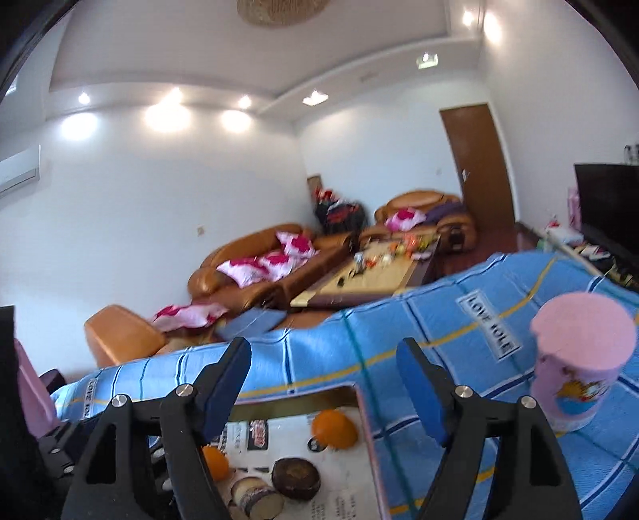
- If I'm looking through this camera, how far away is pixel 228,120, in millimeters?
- Roughly 2842 mm from the viewpoint.
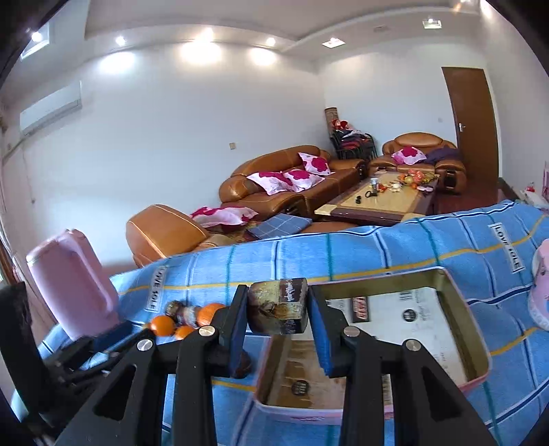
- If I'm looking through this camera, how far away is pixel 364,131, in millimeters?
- Roughly 3505 mm from the viewpoint.
